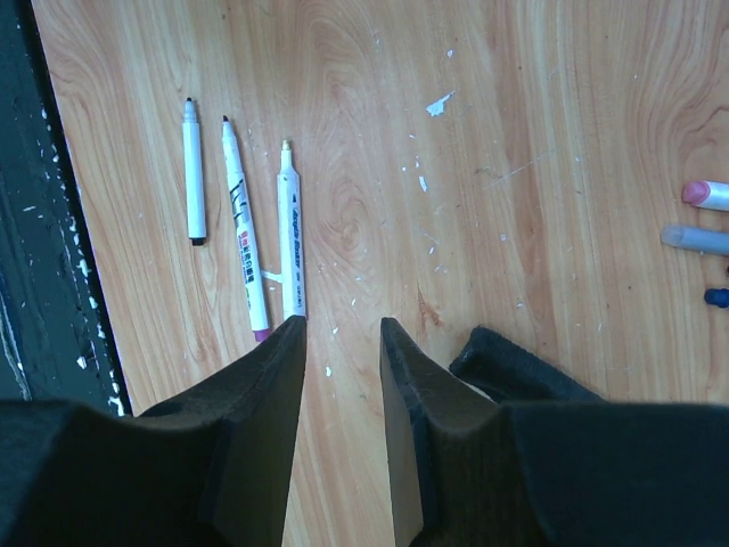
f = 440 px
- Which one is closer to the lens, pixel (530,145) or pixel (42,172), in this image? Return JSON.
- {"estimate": "pixel (530,145)"}
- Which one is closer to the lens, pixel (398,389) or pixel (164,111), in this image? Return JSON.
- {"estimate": "pixel (398,389)"}
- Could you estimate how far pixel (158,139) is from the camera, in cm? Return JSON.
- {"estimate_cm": 26.5}
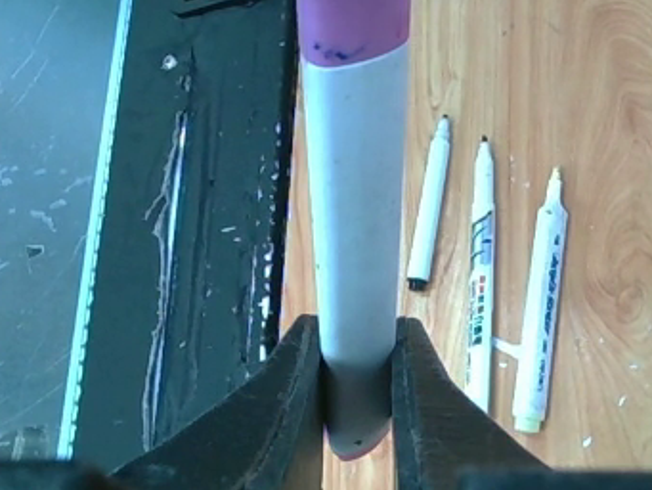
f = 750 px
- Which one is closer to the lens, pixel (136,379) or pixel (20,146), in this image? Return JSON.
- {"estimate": "pixel (136,379)"}
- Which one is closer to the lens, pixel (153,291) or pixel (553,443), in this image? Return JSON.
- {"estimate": "pixel (553,443)"}
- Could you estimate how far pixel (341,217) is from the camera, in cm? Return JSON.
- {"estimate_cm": 10.1}
